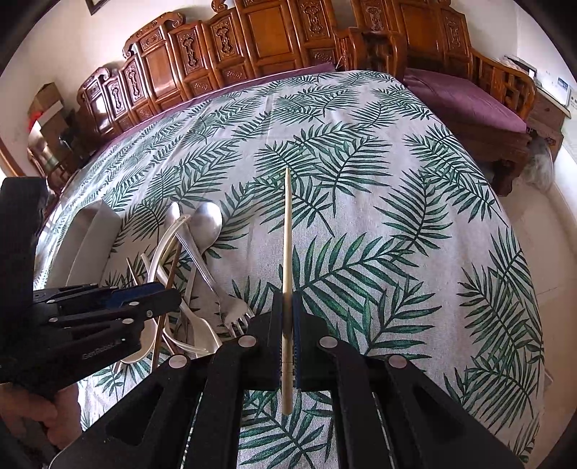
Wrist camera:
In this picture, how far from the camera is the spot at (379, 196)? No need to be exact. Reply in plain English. Relative to the camera, the spot at (379, 196) sits at a depth of 21cm.
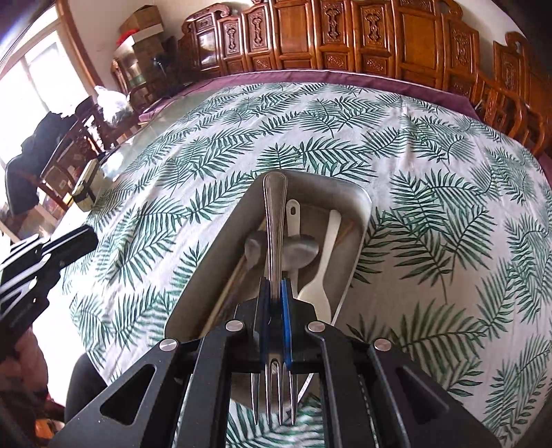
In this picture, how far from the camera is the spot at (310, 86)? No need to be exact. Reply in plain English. Relative to the camera, the spot at (310, 86) sits at a depth of 48cm.
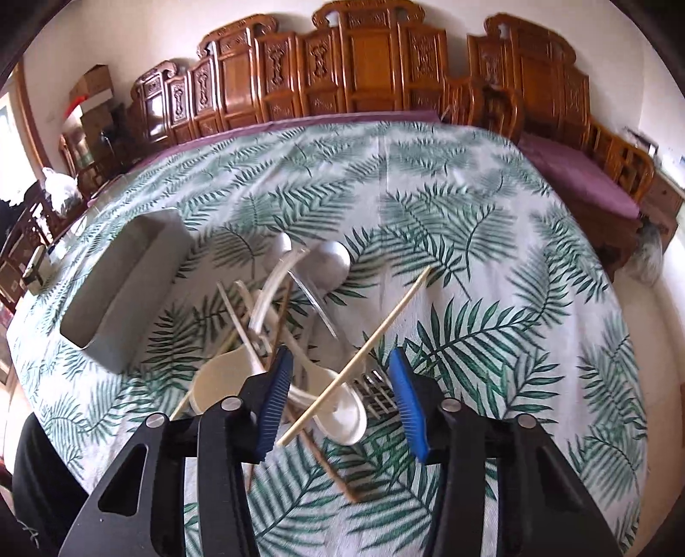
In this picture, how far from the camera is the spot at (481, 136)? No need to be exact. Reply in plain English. Relative to the camera, the spot at (481, 136) sits at a depth of 48cm.
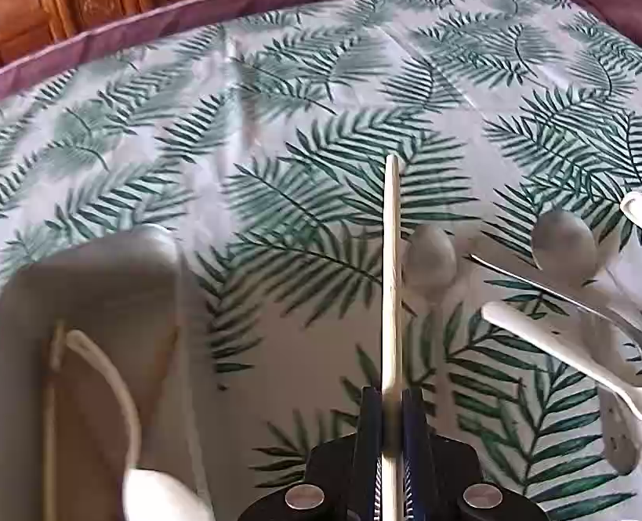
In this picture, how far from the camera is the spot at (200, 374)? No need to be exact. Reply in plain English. Relative to the camera, the spot at (200, 374) sits at a depth of 21cm.
